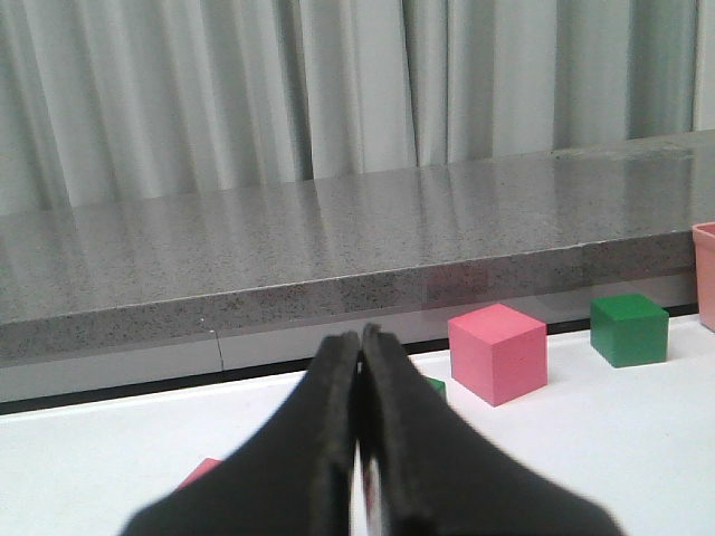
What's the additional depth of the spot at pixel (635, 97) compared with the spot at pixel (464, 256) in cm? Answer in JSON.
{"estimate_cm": 60.3}

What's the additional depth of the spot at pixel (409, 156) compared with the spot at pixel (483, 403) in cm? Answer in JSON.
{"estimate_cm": 63.4}

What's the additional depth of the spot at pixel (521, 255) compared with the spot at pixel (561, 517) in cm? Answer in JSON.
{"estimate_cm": 47.5}

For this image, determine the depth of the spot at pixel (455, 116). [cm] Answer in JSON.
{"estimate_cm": 109.2}

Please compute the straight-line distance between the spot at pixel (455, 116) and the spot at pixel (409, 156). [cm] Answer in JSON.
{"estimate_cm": 11.9}

